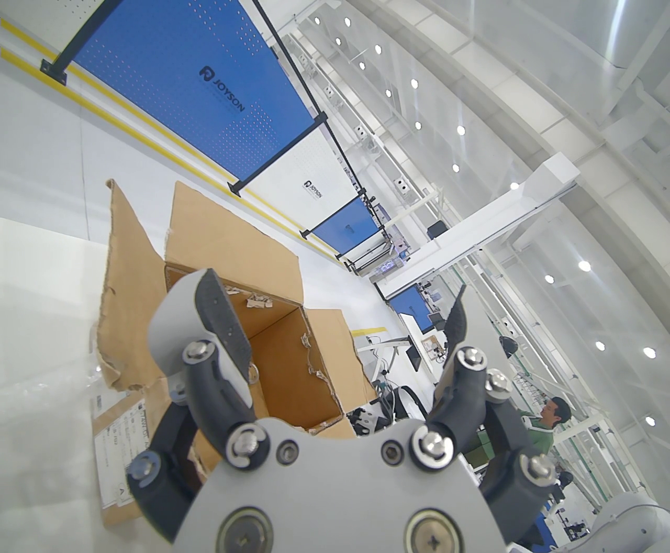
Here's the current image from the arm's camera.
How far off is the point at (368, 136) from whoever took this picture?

~6.48 m

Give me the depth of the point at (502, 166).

~5.67 m

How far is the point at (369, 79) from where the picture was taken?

~7.22 m

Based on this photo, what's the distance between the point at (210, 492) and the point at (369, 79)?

~9.36 m

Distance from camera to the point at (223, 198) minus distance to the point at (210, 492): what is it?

~2.24 m

